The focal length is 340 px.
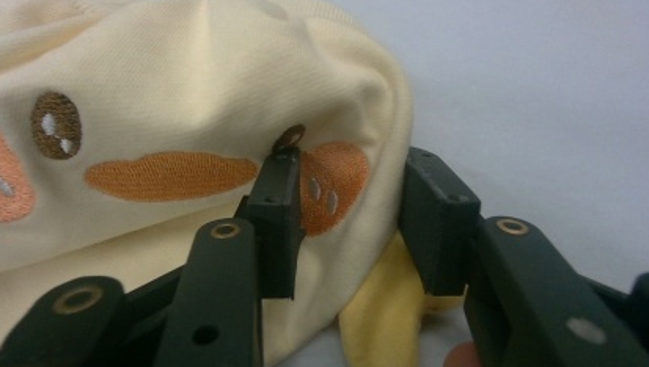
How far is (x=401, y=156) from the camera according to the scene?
0.313 ft

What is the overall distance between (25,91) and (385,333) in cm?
10.7

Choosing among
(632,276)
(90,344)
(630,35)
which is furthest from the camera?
(630,35)

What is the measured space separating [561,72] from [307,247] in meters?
0.114

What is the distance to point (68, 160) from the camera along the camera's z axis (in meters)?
0.090

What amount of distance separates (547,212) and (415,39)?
87mm

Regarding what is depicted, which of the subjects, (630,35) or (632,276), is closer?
(632,276)

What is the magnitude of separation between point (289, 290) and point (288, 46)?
0.197 ft

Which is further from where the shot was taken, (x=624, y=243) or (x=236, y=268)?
(x=624, y=243)

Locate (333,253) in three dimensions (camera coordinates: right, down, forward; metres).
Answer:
(0.003, 0.019, 0.094)

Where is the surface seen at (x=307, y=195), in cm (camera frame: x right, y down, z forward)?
(-0.5, 0.3, 9.8)

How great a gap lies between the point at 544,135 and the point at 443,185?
61 millimetres

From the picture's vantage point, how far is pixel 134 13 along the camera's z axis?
0.090 m

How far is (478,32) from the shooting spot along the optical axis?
0.142 metres

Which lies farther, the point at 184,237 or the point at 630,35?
the point at 630,35

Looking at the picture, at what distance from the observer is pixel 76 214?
0.096m

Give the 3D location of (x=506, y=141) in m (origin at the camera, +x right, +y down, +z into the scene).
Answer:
(0.062, -0.014, 0.116)

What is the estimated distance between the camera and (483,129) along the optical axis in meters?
0.120

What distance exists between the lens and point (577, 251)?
9.7 cm

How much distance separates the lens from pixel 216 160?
0.094 metres

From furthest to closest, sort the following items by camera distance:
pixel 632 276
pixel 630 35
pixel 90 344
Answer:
pixel 630 35 → pixel 632 276 → pixel 90 344

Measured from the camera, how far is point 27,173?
0.294ft

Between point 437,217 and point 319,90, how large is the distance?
0.042 m
